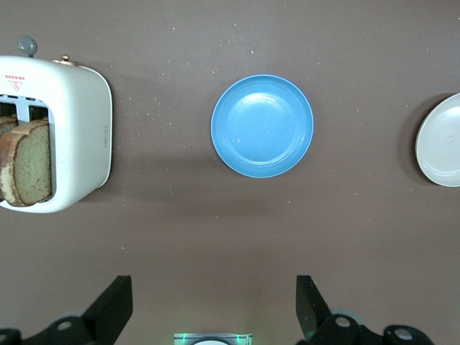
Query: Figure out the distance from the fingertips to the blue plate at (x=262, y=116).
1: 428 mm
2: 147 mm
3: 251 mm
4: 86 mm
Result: 1
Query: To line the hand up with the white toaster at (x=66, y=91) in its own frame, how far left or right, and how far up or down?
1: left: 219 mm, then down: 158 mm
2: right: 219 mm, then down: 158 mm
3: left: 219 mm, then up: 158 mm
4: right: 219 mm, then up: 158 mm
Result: 3
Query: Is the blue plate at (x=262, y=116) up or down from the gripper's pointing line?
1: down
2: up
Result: 2
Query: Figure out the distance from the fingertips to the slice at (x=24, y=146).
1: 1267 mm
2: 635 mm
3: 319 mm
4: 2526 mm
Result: 3
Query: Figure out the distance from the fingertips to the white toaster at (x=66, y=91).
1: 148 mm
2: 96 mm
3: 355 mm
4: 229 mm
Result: 3
